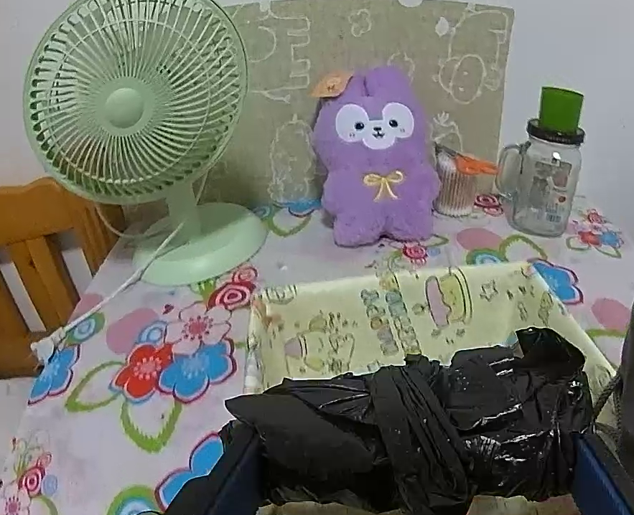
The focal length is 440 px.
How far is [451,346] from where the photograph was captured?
0.311 meters

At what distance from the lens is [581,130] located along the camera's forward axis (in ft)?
1.468

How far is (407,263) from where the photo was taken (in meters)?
0.475

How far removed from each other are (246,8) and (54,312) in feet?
1.895

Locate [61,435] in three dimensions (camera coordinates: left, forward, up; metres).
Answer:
(0.231, 0.314, -0.139)

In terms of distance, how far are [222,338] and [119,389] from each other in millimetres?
109

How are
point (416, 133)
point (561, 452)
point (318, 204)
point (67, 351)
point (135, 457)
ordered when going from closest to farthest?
point (561, 452), point (135, 457), point (67, 351), point (416, 133), point (318, 204)

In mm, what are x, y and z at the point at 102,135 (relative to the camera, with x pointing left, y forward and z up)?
(193, 348, 110)

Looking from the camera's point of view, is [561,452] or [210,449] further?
[210,449]

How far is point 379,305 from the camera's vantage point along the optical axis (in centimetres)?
29.1

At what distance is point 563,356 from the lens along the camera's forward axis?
0.350 feet

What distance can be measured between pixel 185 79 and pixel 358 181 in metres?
0.227

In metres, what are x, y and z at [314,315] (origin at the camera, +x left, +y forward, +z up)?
(0.002, 0.289, -0.038)

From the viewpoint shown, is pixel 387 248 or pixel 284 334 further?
pixel 387 248

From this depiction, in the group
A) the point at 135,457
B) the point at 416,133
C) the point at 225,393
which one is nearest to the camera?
the point at 135,457

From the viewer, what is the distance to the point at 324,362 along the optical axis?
0.308 m

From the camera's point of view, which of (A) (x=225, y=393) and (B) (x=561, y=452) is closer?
(B) (x=561, y=452)

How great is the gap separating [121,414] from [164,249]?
0.227 metres

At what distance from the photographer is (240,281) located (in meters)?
0.478

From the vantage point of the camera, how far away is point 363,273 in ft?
1.535

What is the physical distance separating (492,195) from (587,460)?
584 mm

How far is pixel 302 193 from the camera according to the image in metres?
0.635

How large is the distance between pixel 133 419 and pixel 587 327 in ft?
1.374
